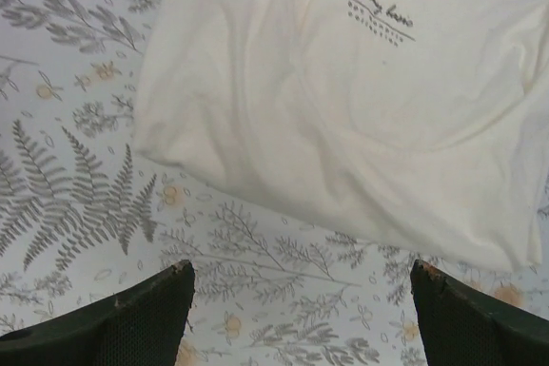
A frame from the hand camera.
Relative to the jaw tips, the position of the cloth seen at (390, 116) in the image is higher.
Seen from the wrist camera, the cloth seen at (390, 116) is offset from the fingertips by 2.5 inches right.
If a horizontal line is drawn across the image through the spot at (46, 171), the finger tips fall below it.
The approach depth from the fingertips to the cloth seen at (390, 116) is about 6.2 inches.
